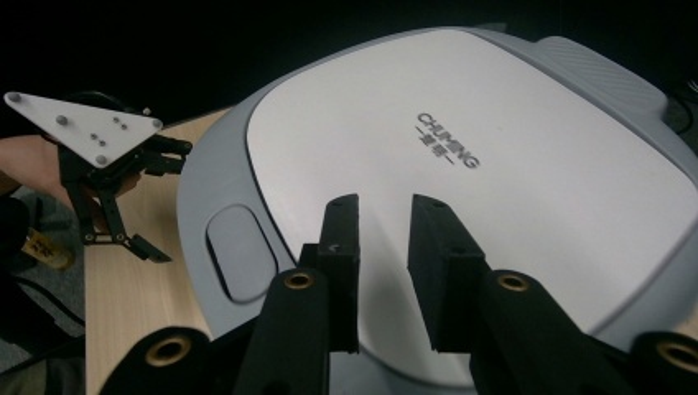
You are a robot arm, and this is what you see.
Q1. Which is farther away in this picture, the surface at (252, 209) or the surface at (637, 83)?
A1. It would be the surface at (637, 83).

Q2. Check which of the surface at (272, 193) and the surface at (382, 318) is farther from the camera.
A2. The surface at (272, 193), I'd say.

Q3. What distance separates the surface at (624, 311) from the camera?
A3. 0.112 m from the camera.

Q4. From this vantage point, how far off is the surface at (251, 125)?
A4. It's 0.170 m away.

